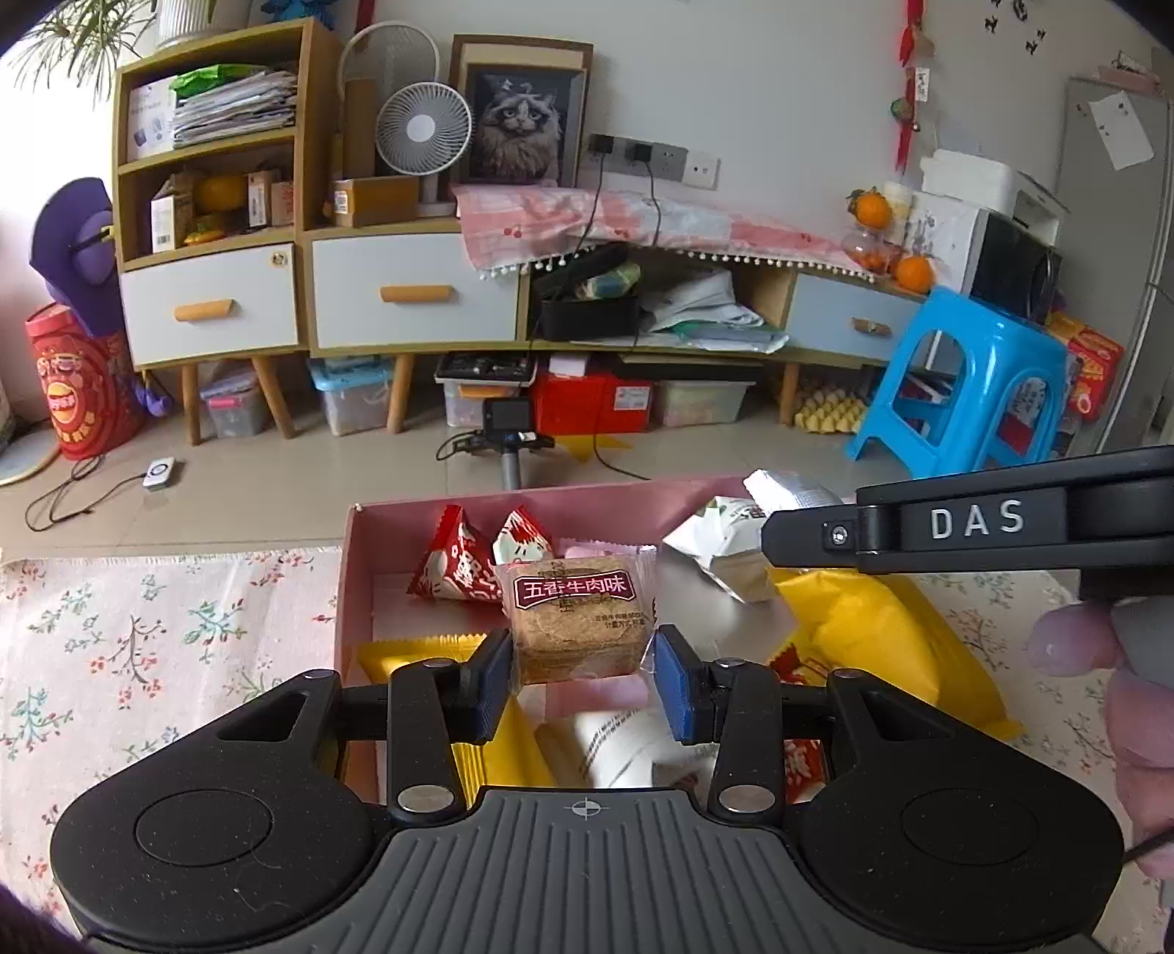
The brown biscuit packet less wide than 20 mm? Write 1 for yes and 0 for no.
0
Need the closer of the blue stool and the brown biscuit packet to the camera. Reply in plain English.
Pretty sure it's the brown biscuit packet.
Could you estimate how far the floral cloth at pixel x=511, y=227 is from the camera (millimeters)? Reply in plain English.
Close to 829 mm.
